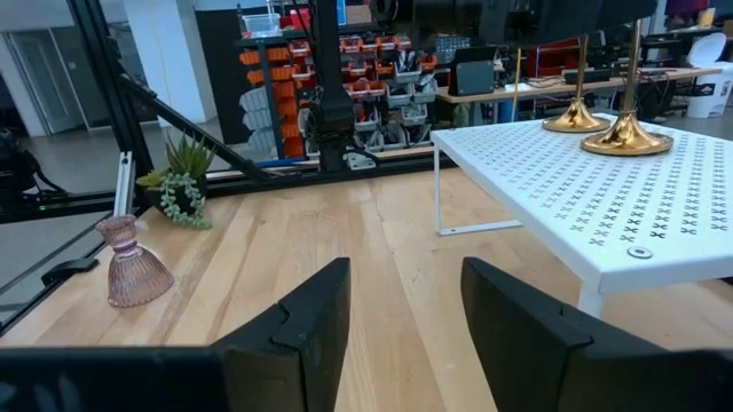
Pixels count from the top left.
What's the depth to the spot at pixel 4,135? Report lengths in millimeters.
651 millimeters, roughly.
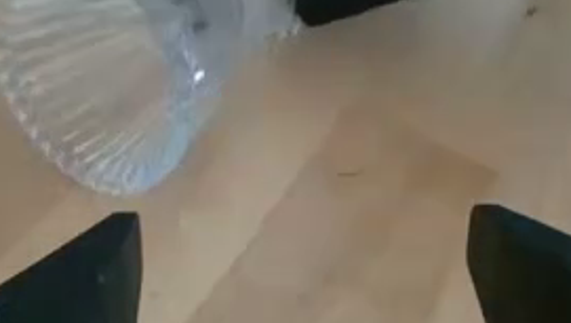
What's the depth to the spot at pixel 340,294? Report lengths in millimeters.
170 millimeters, roughly.
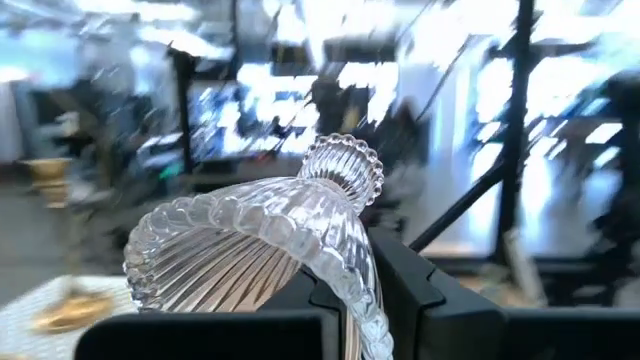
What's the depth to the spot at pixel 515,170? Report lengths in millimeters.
621 millimeters, roughly.
